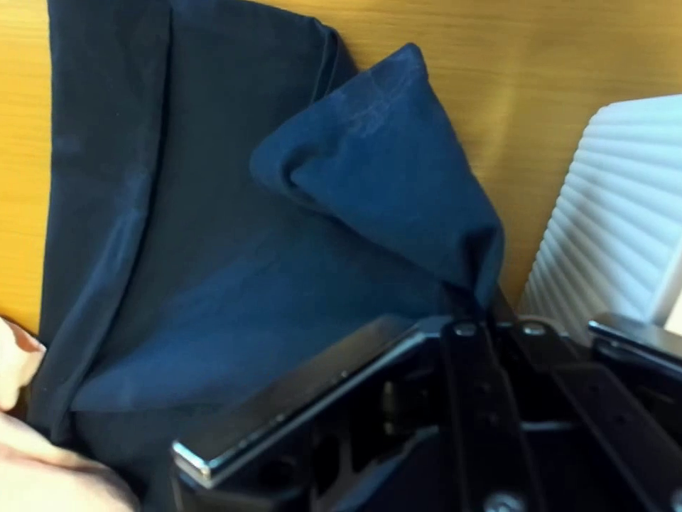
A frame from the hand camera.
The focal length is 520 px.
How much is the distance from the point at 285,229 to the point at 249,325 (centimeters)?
Approx. 6.4 centimeters.
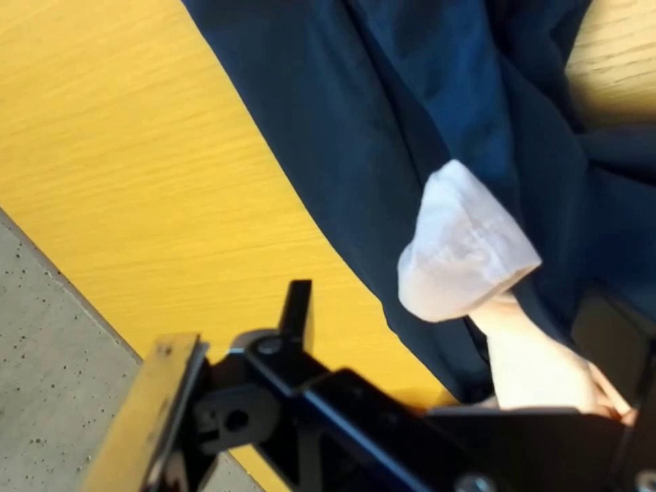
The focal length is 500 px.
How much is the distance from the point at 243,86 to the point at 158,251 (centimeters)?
Approx. 15.8 centimeters.
